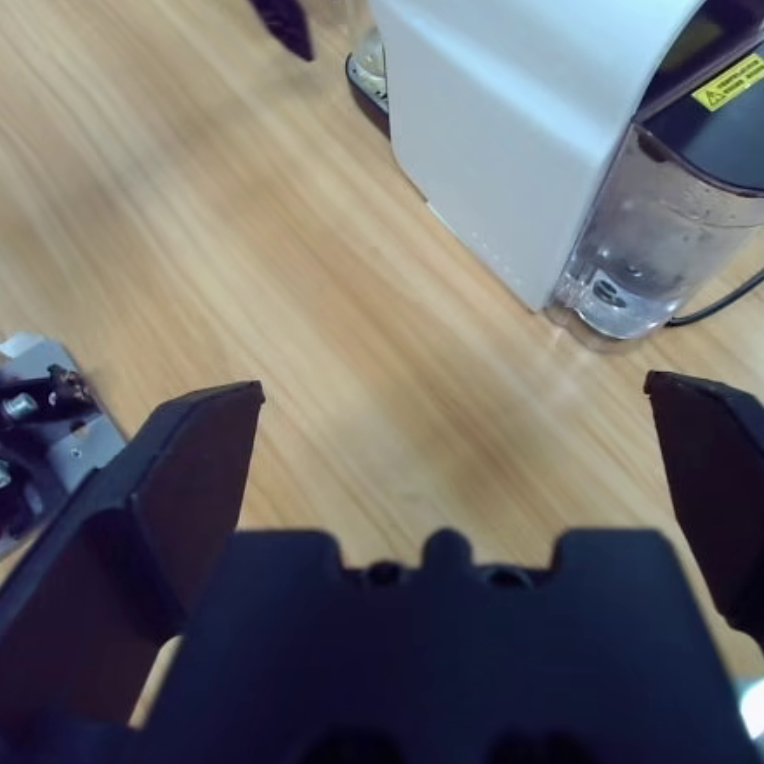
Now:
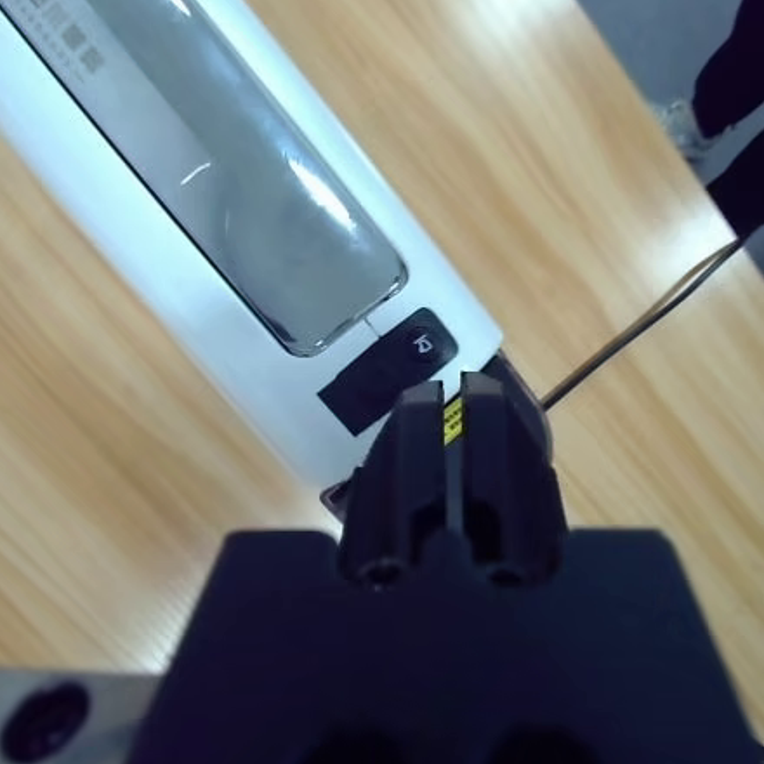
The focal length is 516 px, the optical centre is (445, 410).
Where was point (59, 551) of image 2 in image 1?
[308, 382]
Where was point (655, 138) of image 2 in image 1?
out of view
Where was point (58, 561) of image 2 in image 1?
[305, 392]
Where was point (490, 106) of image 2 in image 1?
hidden
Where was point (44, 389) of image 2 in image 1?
[306, 248]
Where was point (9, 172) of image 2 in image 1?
[290, 100]
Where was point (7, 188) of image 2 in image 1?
[288, 110]
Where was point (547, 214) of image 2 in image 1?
hidden
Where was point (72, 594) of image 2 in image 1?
[315, 424]
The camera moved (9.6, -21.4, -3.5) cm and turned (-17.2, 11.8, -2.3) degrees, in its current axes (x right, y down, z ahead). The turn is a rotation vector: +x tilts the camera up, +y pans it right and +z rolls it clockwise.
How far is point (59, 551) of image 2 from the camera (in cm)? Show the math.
Match in image 1: (308, 382)
Lens distortion: small
Without the rotation = (308, 382) rotated by (17.2, -11.8, 2.3) degrees = (175, 200)
Parallax in y = 200 - 551 = -351 px
Pixels from centre = 200 - 410 = -210 px
Depth = (focal length * move down - pixels from centre * move ahead) / parallax = (516 * (-21.4) - (-210) * (-3.5)) / (-351) = (-11042.4 - 735) / (-351) = -11777.4 / (-351) = 33.6 cm
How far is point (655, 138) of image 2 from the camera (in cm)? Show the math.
Match in image 1: out of view, so can't triangulate
Depth by eye ≈ 45.3 cm
